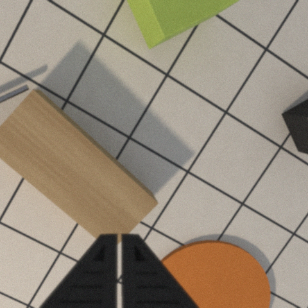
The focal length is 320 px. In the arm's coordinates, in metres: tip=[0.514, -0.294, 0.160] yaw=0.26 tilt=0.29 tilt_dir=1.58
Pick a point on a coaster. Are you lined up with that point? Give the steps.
Coaster: pixel (219, 275)
Going straight down, the gripper lands at: (106, 164)
Gap right in the image ≈ 0.078 m
Gap up in the image ≈ -0.083 m
Image right, in the arm's axes = (cos(yaw), sin(yaw)) = (cos(0.26), sin(0.26)) = (0.966, 0.257)
Image up, in the arm's axes = (-sin(yaw), cos(yaw)) = (-0.257, 0.966)
Move = gap right * image right + gap up * image up = 0.078 * (0.966, 0.257) + (-0.083) * (-0.257, 0.966) = (0.097, -0.060) m
Target = tip + move = (0.514, -0.294) + (0.097, -0.060) = (0.611, -0.354) m
Length of the move = sqrt(0.097^2 + (-0.060)^2) = 0.114 m
Lined up (within 0.02 m)? 0.114 >= 0.02, so no
